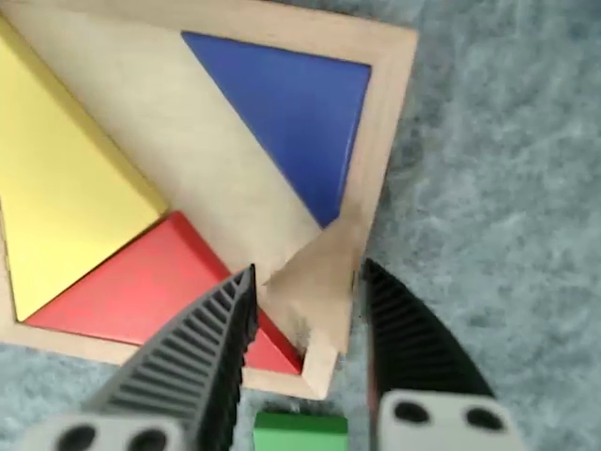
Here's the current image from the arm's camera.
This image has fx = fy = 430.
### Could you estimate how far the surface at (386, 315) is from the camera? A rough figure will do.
0.10 m.

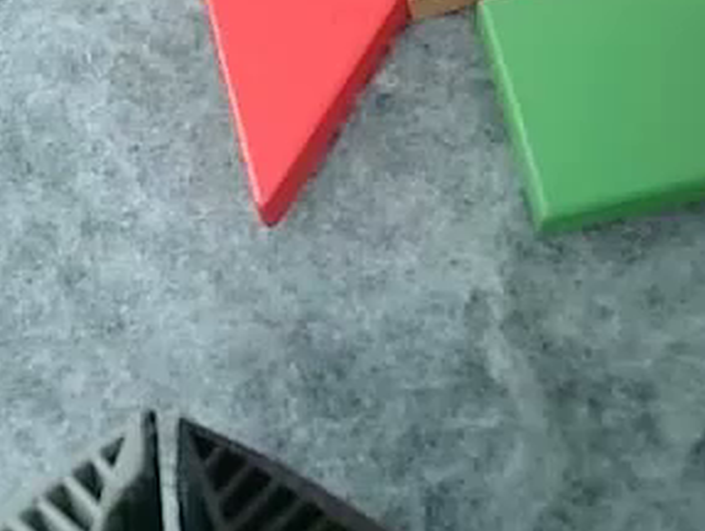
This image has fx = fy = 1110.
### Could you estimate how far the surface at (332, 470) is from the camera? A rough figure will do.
0.16 m.

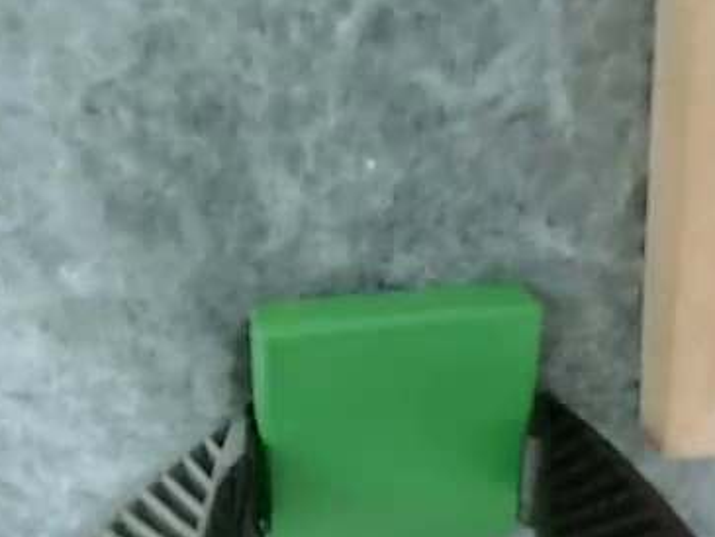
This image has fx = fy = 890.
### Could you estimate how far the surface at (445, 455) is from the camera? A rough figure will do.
0.12 m.

